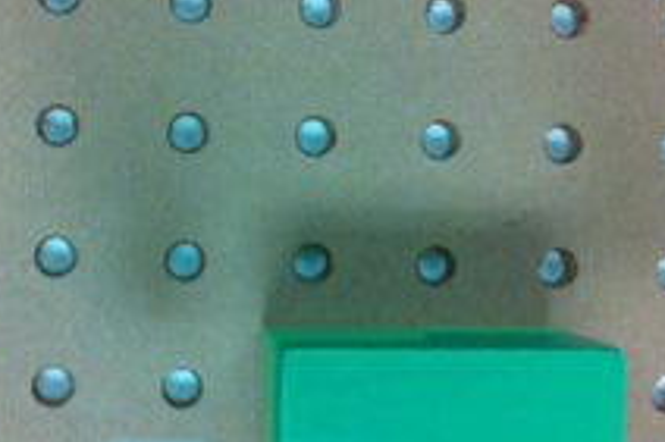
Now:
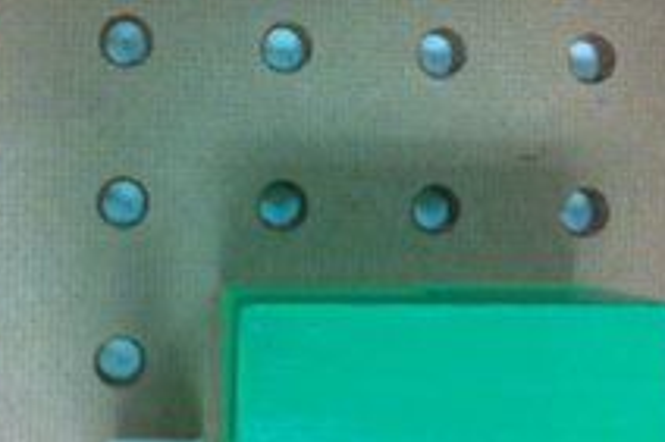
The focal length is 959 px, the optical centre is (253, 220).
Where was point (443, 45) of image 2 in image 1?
[443, 132]
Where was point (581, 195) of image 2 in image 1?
[556, 253]
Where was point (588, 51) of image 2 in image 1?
[560, 136]
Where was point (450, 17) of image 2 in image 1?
[447, 111]
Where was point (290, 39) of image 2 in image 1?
[318, 129]
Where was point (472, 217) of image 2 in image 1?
[465, 272]
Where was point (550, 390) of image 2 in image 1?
[523, 416]
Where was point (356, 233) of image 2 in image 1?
[371, 285]
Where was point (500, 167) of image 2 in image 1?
[488, 231]
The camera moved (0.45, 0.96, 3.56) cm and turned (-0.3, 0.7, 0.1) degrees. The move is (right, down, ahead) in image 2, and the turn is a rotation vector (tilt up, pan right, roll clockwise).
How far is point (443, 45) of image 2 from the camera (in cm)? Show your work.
In image 1: (443, 132)
Lens distortion: small
Corrected for the turn = (443, 132) rotated by (0.3, -0.7, -0.1) degrees = (431, 127)
Shift in y = 127 - 45 = 82 px
Pixels from centre = 127 - 220 = -93 px
Depth = (focal length × move down - pixels from centre × move ahead) / shift = (959 × 0.96 - (-93) × 3.56) / 82 = (920.64 - (-331.08)) / 82 = 1251.72 / 82 = 15.3 cm
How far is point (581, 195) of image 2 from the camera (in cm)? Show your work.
In image 1: (556, 253)
Lens distortion: small
Corrected for the turn = (556, 253) rotated by (0.3, -0.7, -0.1) degrees = (543, 247)
Shift in y = 247 - 195 = 52 px
Pixels from centre = 247 - 220 = 27 px
Depth = (focal length × move down - pixels from centre × move ahead) / shift = (959 × 0.96 - 27 × 3.56) / 52 = (920.64 - 96.12) / 52 = 824.52 / 52 = 15.9 cm
